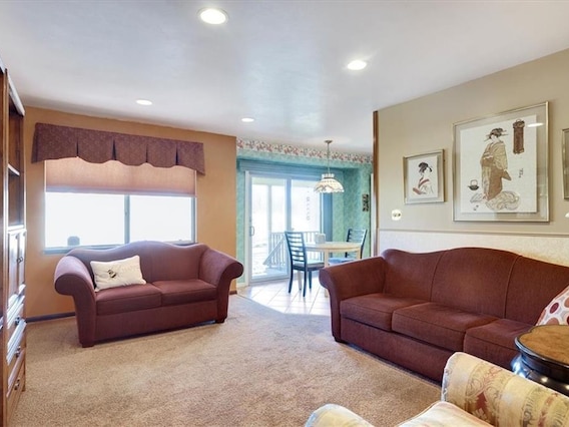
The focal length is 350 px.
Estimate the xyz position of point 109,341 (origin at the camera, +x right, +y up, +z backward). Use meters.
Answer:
(-1.69, -1.24, -3.39)

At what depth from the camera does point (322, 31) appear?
7.54 ft

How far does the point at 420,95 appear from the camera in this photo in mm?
3566

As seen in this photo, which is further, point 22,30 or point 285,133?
point 285,133

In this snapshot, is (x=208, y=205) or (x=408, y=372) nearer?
(x=408, y=372)

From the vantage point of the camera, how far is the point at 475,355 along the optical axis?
226 cm

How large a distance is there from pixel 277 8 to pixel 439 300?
2.59m

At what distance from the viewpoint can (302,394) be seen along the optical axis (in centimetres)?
239

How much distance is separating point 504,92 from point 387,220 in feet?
5.40

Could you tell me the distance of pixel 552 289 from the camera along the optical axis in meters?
2.41

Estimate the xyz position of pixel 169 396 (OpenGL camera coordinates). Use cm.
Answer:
(-77, -123, -236)

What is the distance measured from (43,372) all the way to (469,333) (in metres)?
3.15

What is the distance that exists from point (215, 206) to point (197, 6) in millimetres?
3397

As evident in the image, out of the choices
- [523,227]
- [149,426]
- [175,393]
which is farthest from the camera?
[523,227]

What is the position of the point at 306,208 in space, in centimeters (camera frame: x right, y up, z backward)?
(44, 9, -712)

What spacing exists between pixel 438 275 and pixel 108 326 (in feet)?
10.1

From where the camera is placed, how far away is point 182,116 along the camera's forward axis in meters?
4.33

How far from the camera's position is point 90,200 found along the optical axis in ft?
14.4

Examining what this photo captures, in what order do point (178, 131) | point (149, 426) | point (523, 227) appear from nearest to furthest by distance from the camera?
point (149, 426) → point (523, 227) → point (178, 131)

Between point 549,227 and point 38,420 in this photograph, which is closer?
point 38,420

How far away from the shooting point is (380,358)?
298cm

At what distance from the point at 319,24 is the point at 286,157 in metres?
4.06

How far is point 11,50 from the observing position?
2.58 m
